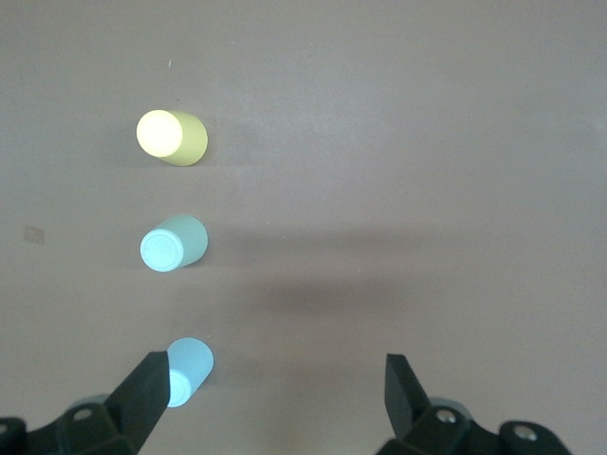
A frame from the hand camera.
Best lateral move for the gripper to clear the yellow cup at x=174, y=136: right.
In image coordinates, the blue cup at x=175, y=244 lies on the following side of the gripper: left.
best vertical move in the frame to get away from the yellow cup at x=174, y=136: down
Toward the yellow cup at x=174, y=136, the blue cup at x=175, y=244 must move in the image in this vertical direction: up.
